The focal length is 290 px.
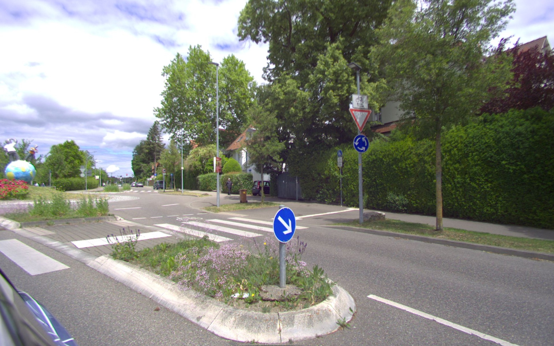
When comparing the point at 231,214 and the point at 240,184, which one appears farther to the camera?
the point at 240,184

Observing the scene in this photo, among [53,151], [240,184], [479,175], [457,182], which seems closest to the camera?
[479,175]

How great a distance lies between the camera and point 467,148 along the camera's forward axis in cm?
1074

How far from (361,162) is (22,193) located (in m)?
21.9

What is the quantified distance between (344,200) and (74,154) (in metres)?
54.8

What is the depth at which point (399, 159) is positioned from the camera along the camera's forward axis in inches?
521

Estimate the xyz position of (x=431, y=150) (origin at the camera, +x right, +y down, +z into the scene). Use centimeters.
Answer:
(657, -85, 1192)

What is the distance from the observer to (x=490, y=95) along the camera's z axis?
6.48 meters

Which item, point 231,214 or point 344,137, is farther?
point 344,137

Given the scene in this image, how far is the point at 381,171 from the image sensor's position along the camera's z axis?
46.4ft

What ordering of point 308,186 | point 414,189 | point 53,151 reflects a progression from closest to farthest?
point 414,189
point 308,186
point 53,151

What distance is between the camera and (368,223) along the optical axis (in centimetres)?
1025

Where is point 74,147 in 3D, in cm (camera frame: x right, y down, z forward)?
(-3684, -449, 5352)

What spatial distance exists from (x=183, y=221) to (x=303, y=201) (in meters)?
11.4

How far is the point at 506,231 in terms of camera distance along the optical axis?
8364 mm

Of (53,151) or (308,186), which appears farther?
(53,151)

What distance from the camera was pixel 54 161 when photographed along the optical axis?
45753 mm

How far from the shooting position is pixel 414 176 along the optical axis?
41.4 ft

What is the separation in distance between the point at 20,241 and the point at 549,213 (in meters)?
14.6

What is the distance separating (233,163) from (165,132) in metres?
24.4

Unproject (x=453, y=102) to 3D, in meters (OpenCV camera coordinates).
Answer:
(4.96, -1.85, 7.92)

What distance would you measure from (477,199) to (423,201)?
2111 mm

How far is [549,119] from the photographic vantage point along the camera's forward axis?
8.99 meters
